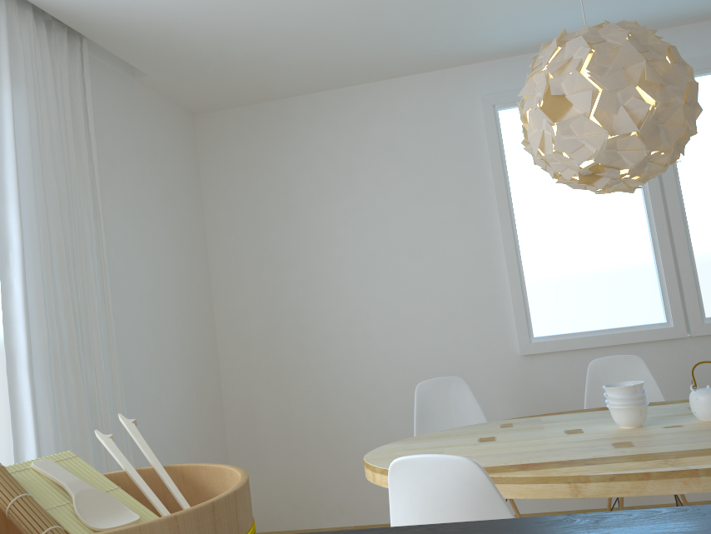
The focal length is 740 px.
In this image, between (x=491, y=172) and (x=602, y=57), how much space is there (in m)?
2.04

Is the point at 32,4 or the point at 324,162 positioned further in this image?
the point at 324,162

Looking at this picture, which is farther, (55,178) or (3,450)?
(55,178)

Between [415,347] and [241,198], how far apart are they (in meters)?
1.47

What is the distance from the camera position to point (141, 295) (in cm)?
385

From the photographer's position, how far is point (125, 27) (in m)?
3.34

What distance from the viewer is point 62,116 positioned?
10.4 feet

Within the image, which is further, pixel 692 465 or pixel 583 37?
pixel 583 37

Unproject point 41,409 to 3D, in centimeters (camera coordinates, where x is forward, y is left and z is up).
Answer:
(280, 118, -53)

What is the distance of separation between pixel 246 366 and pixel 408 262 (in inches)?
48.4

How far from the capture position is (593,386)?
3675 mm

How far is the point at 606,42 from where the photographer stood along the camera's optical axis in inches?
98.4

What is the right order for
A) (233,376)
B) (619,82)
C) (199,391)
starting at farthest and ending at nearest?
(233,376), (199,391), (619,82)

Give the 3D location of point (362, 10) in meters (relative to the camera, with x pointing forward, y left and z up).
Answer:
(3.48, -0.03, 1.24)

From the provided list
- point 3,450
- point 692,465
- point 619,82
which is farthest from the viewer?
point 3,450

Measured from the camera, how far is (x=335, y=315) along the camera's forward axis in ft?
15.3

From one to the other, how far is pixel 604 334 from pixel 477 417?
1112 mm

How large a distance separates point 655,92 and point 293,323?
9.26 feet

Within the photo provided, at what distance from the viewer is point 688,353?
14.0 feet

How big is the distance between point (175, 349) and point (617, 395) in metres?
2.42

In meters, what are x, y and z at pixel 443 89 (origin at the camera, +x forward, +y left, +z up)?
(4.56, -0.55, 1.11)

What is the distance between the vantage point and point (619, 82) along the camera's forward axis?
2.42 meters

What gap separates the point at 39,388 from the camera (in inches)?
110
